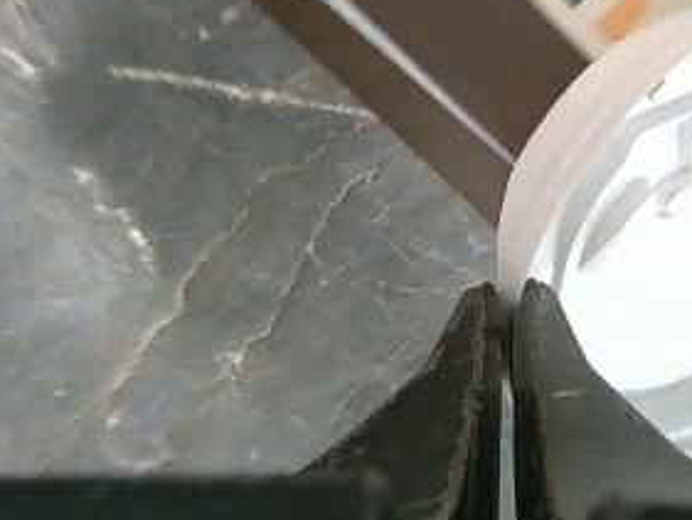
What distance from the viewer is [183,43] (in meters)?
0.218

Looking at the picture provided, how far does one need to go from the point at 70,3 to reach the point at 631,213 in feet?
0.420

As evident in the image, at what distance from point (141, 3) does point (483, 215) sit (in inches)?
3.83

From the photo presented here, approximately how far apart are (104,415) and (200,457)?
0.027 meters

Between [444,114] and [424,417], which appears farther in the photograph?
[444,114]

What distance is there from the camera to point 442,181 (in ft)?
0.798

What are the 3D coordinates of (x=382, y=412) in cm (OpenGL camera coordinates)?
(0.4, -1.5, -9.7)

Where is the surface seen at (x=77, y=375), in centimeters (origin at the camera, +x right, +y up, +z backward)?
(-6.2, -2.7, -24.6)

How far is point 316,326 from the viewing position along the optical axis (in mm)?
254

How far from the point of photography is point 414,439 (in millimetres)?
89

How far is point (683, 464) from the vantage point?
0.261ft

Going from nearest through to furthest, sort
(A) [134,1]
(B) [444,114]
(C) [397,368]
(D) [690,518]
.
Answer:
1. (D) [690,518]
2. (A) [134,1]
3. (B) [444,114]
4. (C) [397,368]

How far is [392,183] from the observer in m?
0.241

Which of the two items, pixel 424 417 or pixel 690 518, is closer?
pixel 690 518

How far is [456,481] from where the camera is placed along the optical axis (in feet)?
0.256

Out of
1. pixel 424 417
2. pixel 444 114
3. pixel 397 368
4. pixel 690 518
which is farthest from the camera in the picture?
pixel 397 368

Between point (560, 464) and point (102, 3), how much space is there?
0.538 feet

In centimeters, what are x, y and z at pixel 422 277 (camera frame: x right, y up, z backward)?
(2.0, -0.4, -25.4)

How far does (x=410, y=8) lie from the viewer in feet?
0.729

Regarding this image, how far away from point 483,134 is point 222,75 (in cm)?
6.4

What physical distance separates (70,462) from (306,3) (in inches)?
4.97

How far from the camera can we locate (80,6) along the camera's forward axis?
0.211m
